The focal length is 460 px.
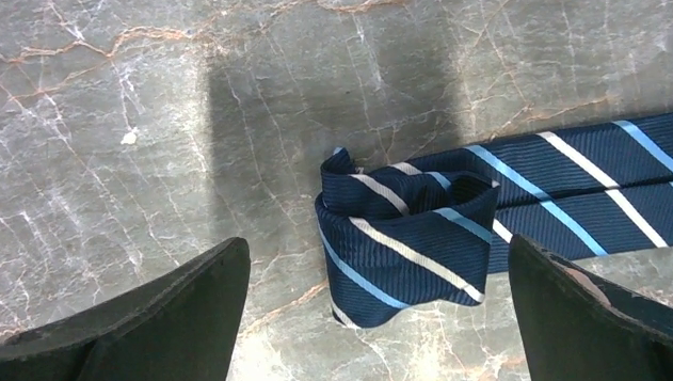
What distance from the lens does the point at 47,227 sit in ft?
0.536

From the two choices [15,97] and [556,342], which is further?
[15,97]

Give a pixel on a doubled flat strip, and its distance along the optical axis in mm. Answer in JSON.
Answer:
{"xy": [671, 167], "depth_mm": 154}

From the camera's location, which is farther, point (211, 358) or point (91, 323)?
point (211, 358)

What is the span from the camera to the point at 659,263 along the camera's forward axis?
173 millimetres

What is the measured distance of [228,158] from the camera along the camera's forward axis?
15.6 cm

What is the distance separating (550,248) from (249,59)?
4.89 inches

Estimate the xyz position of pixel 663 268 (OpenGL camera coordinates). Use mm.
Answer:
(133, -32, -174)

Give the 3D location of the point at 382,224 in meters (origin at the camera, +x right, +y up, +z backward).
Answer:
(0.014, -0.010, -0.133)

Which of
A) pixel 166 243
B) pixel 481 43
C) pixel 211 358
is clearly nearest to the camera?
pixel 211 358

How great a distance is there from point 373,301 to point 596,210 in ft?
0.289

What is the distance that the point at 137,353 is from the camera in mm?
85

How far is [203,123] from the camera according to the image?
0.497ft

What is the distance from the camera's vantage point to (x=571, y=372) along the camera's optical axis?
0.095 metres

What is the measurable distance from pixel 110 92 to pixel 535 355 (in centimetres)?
14.6

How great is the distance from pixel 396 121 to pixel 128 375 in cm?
10.4

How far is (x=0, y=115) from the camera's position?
150 mm

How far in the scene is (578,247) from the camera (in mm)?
164
